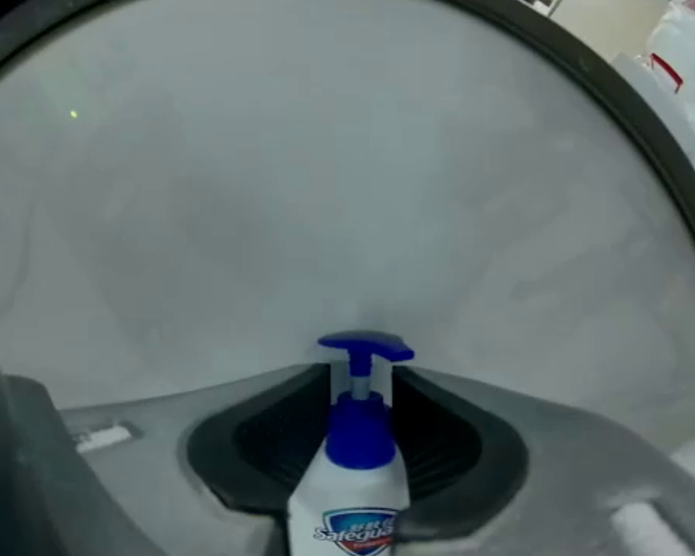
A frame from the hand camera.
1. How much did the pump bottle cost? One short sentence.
I can't tell its price from the photo.
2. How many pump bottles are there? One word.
One
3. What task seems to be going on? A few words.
Gripping a pump bottle
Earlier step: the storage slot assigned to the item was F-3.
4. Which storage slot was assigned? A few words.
Slot F-3
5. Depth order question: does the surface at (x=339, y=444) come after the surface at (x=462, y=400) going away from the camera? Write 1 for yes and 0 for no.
1
